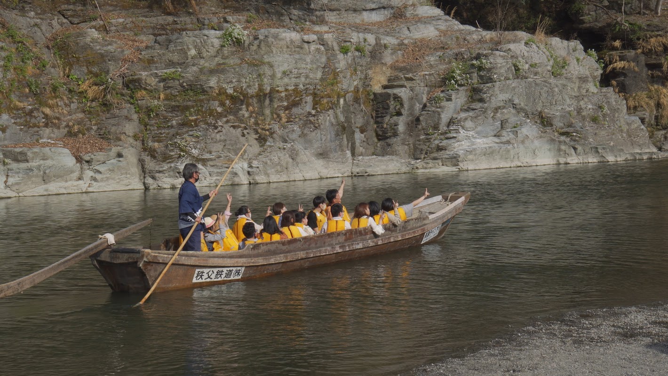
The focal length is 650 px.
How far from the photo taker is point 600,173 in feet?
83.8

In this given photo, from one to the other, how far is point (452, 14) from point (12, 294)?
34.1 m

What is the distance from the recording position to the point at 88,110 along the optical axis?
95.2ft

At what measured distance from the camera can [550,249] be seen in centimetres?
1289

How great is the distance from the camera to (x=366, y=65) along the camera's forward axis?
32.4 metres

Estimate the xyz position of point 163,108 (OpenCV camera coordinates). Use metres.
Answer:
(-7.63, -3.55, 29.05)

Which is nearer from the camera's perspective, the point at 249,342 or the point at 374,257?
the point at 249,342

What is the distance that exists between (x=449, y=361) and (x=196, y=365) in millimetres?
2875

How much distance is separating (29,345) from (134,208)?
12.6 m

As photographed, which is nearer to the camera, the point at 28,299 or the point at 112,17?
the point at 28,299

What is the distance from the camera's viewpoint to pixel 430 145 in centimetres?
3066

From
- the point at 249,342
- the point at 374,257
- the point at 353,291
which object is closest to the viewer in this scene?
the point at 249,342

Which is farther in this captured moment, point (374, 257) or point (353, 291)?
point (374, 257)

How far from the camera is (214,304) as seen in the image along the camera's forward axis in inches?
392

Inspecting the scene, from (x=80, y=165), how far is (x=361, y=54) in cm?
1427

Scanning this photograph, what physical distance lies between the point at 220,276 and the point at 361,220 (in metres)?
3.13

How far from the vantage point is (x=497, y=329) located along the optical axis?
822 centimetres

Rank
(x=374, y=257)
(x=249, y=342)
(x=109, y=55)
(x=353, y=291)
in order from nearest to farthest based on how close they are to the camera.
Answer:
(x=249, y=342) → (x=353, y=291) → (x=374, y=257) → (x=109, y=55)

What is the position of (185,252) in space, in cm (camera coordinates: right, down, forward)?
(-233, 101, 1020)

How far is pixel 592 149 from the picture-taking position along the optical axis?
31.1 meters

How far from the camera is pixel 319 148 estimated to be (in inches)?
1177

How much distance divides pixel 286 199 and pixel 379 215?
8804 millimetres

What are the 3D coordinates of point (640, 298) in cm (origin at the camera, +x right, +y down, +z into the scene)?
(435, 157, 926)
